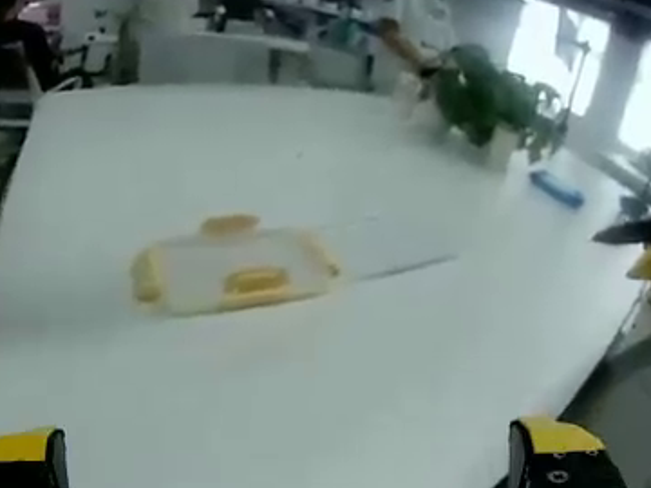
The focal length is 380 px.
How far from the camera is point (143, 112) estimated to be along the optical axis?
0.764 m

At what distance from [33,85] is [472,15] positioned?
18.670ft

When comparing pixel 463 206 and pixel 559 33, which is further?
pixel 559 33

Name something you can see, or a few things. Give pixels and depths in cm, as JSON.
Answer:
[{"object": "large white table", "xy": [299, 416], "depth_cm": 26.4}]

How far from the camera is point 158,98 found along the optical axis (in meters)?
0.873

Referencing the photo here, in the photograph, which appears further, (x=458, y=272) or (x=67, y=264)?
(x=458, y=272)

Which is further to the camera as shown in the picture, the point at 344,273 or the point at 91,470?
the point at 344,273

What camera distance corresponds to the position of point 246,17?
3675 mm

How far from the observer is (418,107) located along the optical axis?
1147 millimetres

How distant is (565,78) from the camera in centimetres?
203.8

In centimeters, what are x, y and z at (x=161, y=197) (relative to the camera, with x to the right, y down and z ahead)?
(-21.5, -6.2, 47.3)

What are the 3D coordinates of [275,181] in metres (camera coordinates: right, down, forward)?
(-0.076, -0.096, 0.582)

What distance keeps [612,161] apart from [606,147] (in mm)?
192

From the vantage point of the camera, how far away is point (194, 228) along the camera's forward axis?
17.12 inches

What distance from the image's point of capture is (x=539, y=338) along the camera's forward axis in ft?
1.312

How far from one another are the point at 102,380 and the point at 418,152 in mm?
829

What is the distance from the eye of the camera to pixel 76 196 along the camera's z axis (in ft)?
1.422

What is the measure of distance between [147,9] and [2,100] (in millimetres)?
1008
